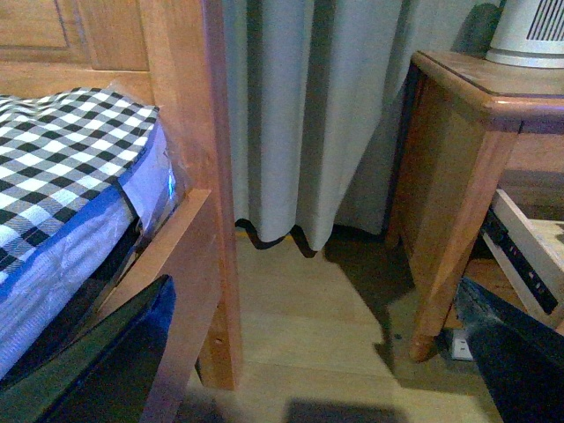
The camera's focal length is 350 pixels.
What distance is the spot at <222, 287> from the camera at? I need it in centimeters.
46.2 cm
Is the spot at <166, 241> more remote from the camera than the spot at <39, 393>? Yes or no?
yes
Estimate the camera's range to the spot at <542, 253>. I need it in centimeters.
36.0 cm
